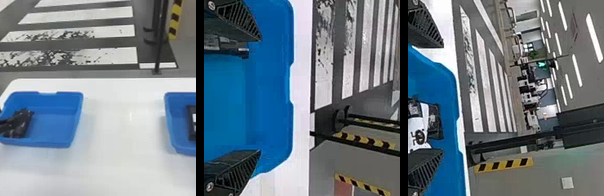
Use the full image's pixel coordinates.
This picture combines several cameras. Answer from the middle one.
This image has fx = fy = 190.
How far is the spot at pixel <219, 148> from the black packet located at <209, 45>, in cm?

18.8 cm.

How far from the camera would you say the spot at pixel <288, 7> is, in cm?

35.4 cm.

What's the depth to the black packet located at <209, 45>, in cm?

29.3 cm.

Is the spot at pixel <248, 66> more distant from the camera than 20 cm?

Yes.

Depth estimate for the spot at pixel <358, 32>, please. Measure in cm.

283.2 cm.

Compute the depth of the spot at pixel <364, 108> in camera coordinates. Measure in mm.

3550 mm.

